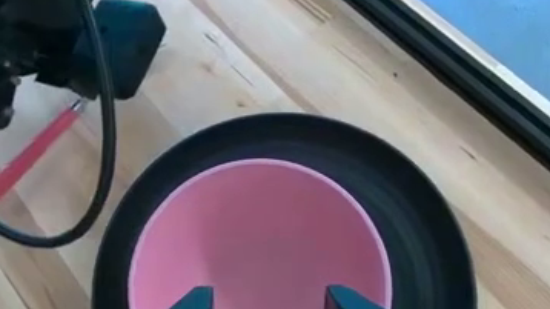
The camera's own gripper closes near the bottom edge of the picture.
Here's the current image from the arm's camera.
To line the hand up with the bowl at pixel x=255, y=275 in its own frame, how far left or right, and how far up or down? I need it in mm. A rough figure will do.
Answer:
right: 10, down: 103
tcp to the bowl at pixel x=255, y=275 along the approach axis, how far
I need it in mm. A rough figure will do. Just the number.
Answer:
219
